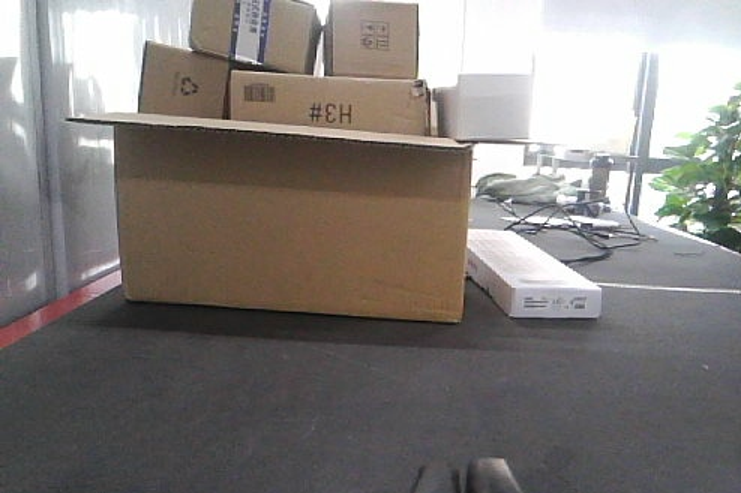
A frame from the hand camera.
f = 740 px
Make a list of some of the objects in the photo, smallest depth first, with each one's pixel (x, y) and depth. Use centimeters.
small cardboard box: [480, 107], 86.9 cm
small cardboard box: [227, 213], 94.4 cm
small cardboard box: [356, 104], 94.8 cm
small cardboard box: [362, 38], 95.4 cm
small cardboard box: [179, 81], 95.6 cm
white rectangular box: [525, 280], 109.6 cm
black cable: [591, 234], 200.1 cm

